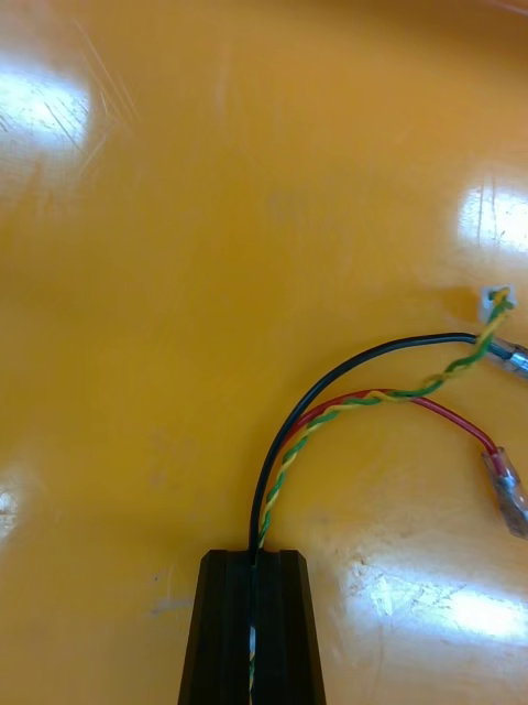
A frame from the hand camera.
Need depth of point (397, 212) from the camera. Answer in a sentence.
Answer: In camera coordinates, point (397, 212) has a depth of 3.5 inches.
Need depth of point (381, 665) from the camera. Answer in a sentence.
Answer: In camera coordinates, point (381, 665) has a depth of 4.4 inches.
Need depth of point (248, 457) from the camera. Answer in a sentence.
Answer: In camera coordinates, point (248, 457) has a depth of 3.9 inches.
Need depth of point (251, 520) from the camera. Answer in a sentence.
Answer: In camera coordinates, point (251, 520) has a depth of 4.0 inches.
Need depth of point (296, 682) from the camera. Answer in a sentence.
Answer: In camera coordinates, point (296, 682) has a depth of 2.8 inches.
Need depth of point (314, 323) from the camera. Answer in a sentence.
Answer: In camera coordinates, point (314, 323) has a depth of 3.6 inches.
